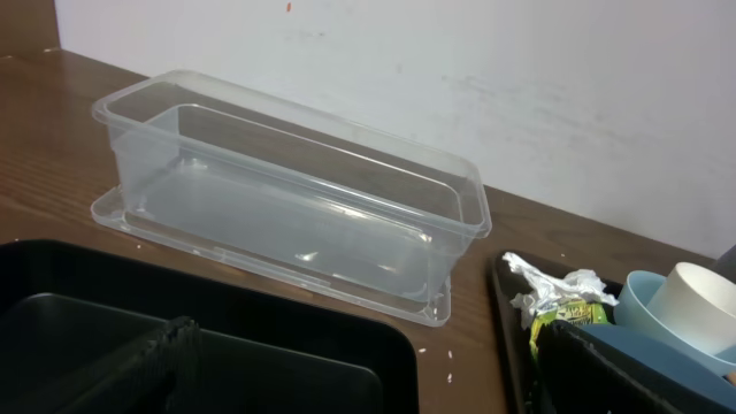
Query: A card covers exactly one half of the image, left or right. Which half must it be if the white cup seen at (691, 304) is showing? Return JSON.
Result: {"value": "left"}
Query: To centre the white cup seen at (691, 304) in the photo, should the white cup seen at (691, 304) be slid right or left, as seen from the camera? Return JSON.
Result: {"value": "left"}
